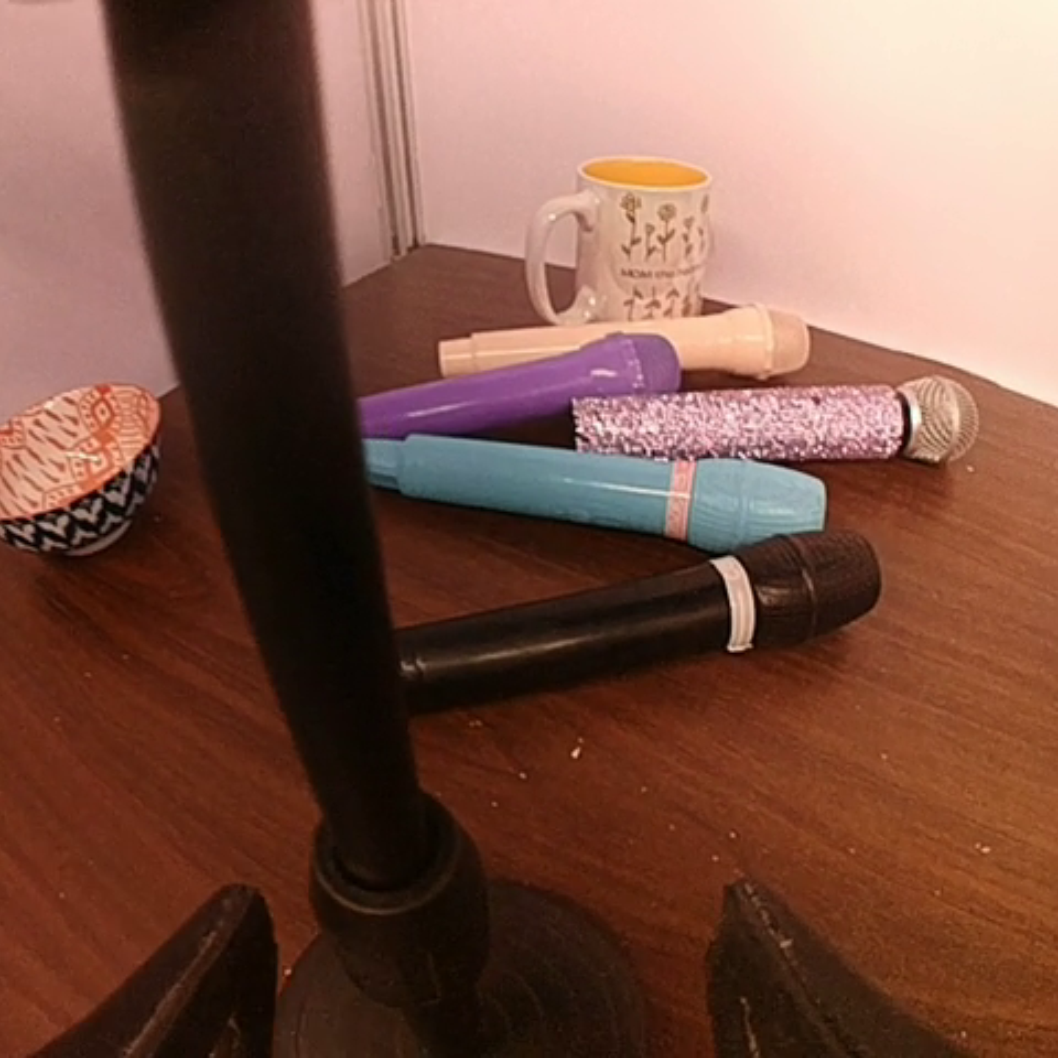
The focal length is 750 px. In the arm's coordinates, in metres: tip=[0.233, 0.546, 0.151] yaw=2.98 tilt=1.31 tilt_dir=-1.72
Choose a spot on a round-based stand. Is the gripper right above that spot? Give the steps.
Round-based stand: pixel (558, 990)
Spot straight below the gripper: (490, 924)
Gap right in the picture ≈ 0.010 m
Gap up in the picture ≈ 0.023 m (measured in the arm's xy plane; from this camera angle, the point appears below the landing spot)
Picture right, in the arm's axes = (cos(yaw), sin(yaw)) = (cos(2.98), sin(2.98)) = (-0.987, 0.161)
Picture up, in the arm's axes = (-sin(yaw), cos(yaw)) = (-0.161, -0.987)
Move = gap right × picture right + gap up × picture up = 0.010 × (-0.987, 0.161) + 0.023 × (-0.161, -0.987) = (-0.014, -0.021) m
Goal = tip + move = (0.233, 0.546) + (-0.014, -0.021) = (0.219, 0.525) m
Length of the move = √((-0.014)² + (-0.021)²) = 0.025 m
Lined up (within 0.02 m)? 0.025 ≥ 0.02, so no
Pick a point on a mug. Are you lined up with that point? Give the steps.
Mug: pixel (635, 208)
Spot straight below the gripper: (490, 924)
Gap right in the picture ≈ 0.092 m
Gap up in the picture ≈ 0.401 m
Picture right, in the arm's axes = (cos(yaw), sin(yaw)) = (cos(2.98), sin(2.98)) = (-0.987, 0.161)
Picture up, in the arm's axes = (-sin(yaw), cos(yaw)) = (-0.161, -0.987)
Move = gap right × picture right + gap up × picture up = 0.092 × (-0.987, 0.161) + 0.401 × (-0.161, -0.987) = (-0.155, -0.381) m
Goal = tip + move = (0.233, 0.546) + (-0.155, -0.381) = (0.078, 0.165) m
Length of the move = √((-0.155)² + (-0.381)²) = 0.411 m
Lined up (within 0.02 m)? 0.411 ≥ 0.02, so no
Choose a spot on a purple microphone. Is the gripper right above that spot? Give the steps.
Purple microphone: pixel (622, 364)
Spot straight below the gripper: (490, 924)
Gap right in the picture ≈ 0.071 m
Gap up in the picture ≈ 0.326 m
Picture right, in the arm's axes = (cos(yaw), sin(yaw)) = (cos(2.98), sin(2.98)) = (-0.987, 0.161)
Picture up, in the arm's axes = (-sin(yaw), cos(yaw)) = (-0.161, -0.987)
Move = gap right × picture right + gap up × picture up = 0.071 × (-0.987, 0.161) + 0.326 × (-0.161, -0.987) = (-0.123, -0.310) m
Goal = tip + move = (0.233, 0.546) + (-0.123, -0.310) = (0.110, 0.236) m
Length of the move = √((-0.123)² + (-0.310)²) = 0.334 m
Lined up (within 0.02 m)? 0.334 ≥ 0.02, so no
